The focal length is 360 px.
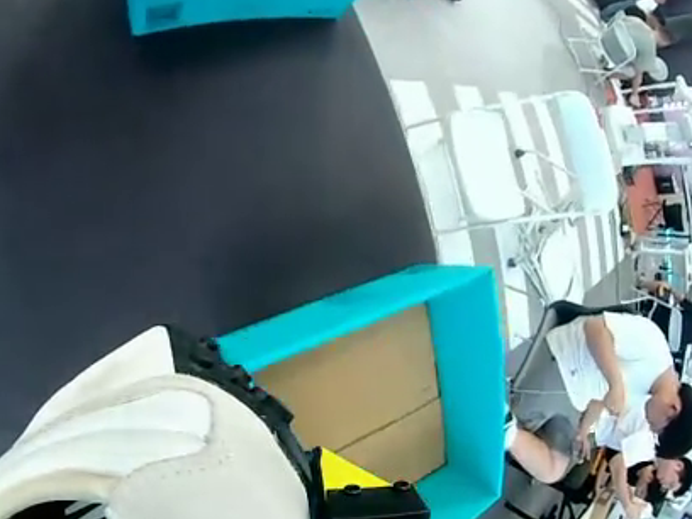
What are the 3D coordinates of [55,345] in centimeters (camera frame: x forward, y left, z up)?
(28.7, 31.6, -8.1)

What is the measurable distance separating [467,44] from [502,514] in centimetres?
322.1

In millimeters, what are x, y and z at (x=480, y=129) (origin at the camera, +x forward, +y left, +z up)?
(1109, -466, 453)

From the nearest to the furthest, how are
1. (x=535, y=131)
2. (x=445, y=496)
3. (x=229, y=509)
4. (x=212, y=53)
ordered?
(x=229, y=509), (x=212, y=53), (x=445, y=496), (x=535, y=131)

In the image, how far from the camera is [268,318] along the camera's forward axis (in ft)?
1.341

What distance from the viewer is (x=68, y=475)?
0.050m

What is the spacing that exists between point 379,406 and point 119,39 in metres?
0.614

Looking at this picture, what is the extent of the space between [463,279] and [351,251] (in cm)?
15.4

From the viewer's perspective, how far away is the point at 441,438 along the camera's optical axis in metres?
0.537

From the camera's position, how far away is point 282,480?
8.1 centimetres

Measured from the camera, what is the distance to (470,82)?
5.775 feet

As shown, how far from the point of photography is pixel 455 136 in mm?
1044

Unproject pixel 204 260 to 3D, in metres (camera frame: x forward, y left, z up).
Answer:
(0.375, 0.156, 0.002)

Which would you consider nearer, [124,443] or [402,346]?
[124,443]

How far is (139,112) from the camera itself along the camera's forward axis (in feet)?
1.120

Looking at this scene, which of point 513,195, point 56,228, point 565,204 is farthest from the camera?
point 565,204

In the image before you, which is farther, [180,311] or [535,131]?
[535,131]

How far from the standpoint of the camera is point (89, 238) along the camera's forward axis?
313mm

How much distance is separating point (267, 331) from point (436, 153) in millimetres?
1448

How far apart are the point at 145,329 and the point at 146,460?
33.2 cm

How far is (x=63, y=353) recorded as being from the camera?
0.954 ft

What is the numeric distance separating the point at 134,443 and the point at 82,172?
0.373 meters

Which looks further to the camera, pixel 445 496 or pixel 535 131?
pixel 535 131
